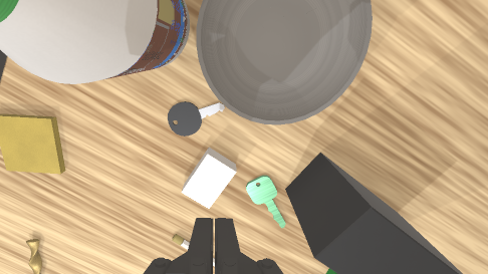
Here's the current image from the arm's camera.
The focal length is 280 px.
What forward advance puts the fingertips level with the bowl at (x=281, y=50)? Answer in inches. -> In the pointing direction, the distance still to close between the jaws and the bowl at (x=281, y=50) is 3.6 inches.
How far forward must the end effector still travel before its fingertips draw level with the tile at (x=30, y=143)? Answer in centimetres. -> Depth-wise, along the approach, the tile at (x=30, y=143) lies in front of the fingers by 9.6 centimetres.
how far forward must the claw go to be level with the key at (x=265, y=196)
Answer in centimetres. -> The remaining forward travel before the fingers are even with the key at (x=265, y=196) is 9.2 centimetres.
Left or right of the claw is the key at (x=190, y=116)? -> To center on the key at (x=190, y=116), the arm must translate left.
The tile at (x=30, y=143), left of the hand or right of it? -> To line up with the tile at (x=30, y=143), the gripper must shift left.
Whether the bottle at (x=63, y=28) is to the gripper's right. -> No.
